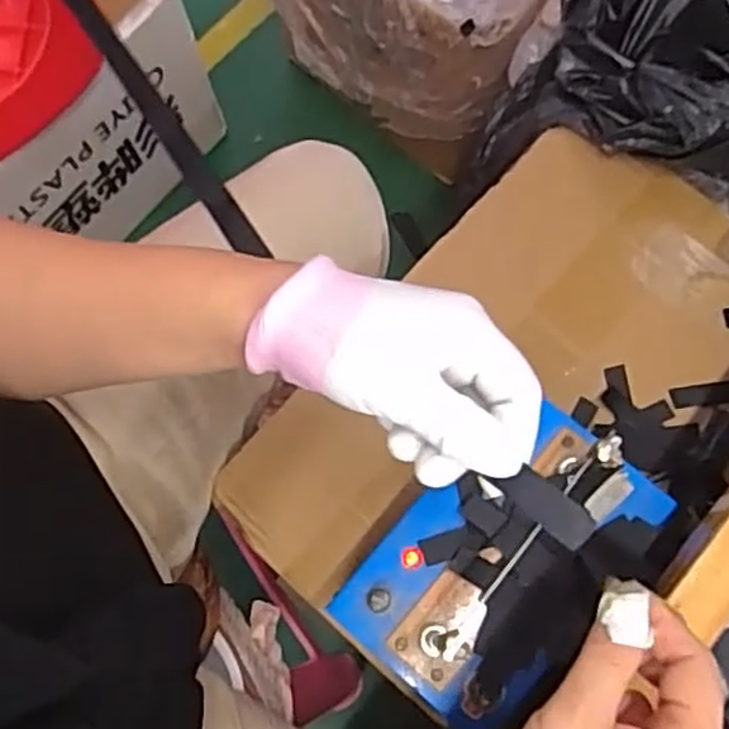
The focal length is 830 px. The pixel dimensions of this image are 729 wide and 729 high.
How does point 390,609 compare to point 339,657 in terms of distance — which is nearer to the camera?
point 390,609

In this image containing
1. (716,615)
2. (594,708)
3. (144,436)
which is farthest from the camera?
(144,436)

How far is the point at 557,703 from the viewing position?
29.0 centimetres

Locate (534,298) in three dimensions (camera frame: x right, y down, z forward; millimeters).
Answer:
(127, -47, 630)

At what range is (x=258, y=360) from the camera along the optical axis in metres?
0.35

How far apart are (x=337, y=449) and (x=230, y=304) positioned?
29.5cm

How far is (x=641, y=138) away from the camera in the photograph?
2.070 ft

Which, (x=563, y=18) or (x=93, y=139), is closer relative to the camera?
(x=563, y=18)

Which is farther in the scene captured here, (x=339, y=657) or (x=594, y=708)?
(x=339, y=657)

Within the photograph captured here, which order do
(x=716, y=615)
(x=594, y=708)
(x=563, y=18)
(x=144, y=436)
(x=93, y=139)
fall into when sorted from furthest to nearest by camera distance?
(x=93, y=139), (x=563, y=18), (x=144, y=436), (x=716, y=615), (x=594, y=708)

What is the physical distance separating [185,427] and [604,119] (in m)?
0.40

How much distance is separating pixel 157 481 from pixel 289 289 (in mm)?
258

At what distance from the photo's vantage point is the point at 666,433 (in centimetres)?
60.0

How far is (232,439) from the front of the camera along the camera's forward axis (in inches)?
24.60

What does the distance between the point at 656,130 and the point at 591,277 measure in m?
0.11

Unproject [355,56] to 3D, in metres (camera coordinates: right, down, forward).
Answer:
(-0.013, -0.370, 1.042)

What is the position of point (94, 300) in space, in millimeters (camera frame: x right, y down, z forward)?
(-112, -25, 347)

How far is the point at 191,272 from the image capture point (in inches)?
13.59

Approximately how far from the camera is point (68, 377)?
1.245 ft

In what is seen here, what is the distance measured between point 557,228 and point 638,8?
201 mm

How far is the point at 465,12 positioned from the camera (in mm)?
890

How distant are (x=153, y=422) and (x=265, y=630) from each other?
0.24 meters

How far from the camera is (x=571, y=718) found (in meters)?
0.28
